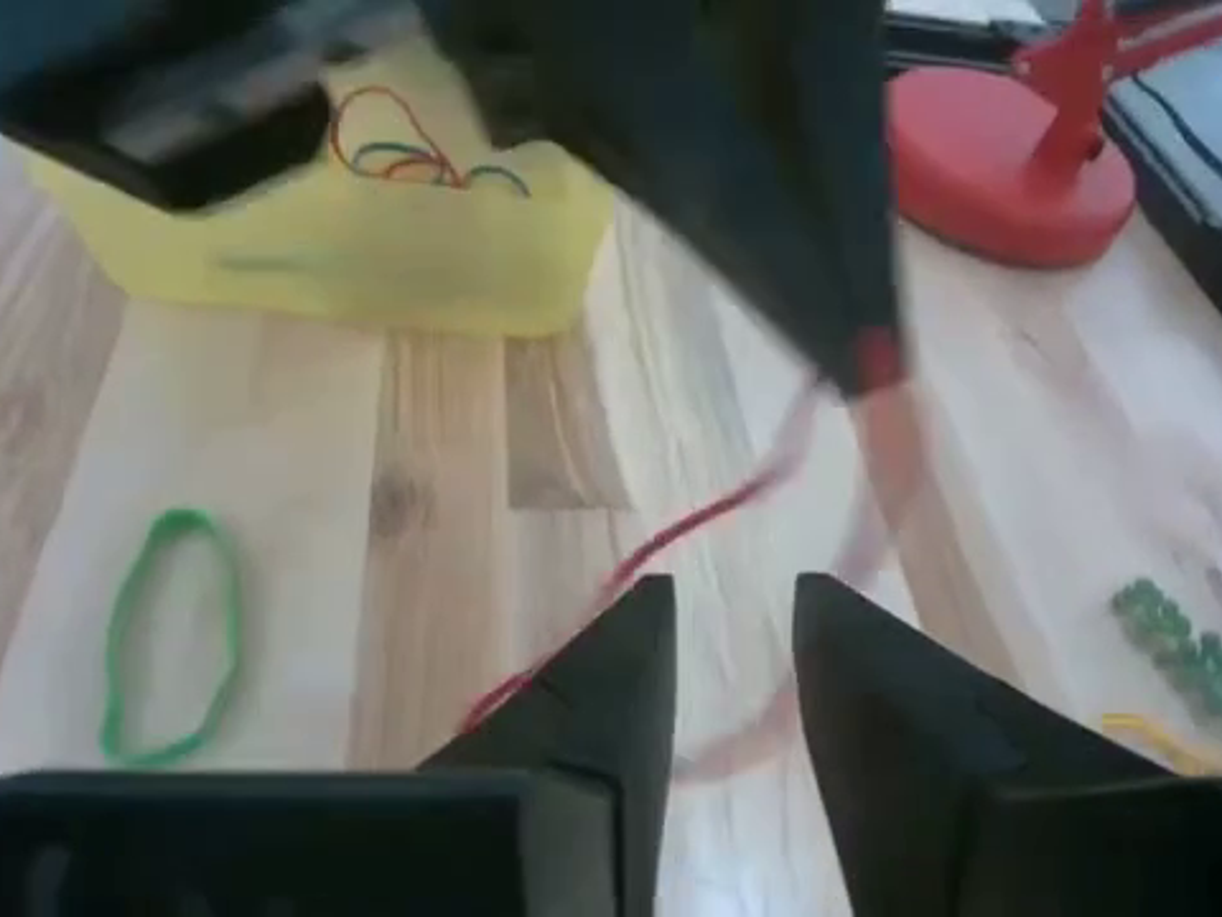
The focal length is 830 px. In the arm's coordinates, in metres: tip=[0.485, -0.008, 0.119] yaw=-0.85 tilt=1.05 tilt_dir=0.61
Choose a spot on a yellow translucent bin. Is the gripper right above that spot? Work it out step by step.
Yellow translucent bin: at (408, 253)
Going straight down, the gripper lands at: (599, 857)
Error right in the image ~ -0.081 m
Error up in the image ~ 0.182 m
Image right, in the arm's axes = (cos(yaw), sin(yaw)) = (cos(-0.85), sin(-0.85)) = (0.660, -0.751)
Image up, in the arm's axes = (-sin(yaw), cos(yaw)) = (0.751, 0.660)
Move = error right * image right + error up * image up = -0.081 * (0.660, -0.751) + 0.182 * (0.751, 0.660) = (0.083, 0.181) m
Goal = tip + move = (0.485, -0.008) + (0.083, 0.181) = (0.568, 0.173) m
Length of the move = sqrt(0.083**2 + 0.181**2) = 0.199 m
Lined up (within 0.02 m)? 0.199 >= 0.02, so no
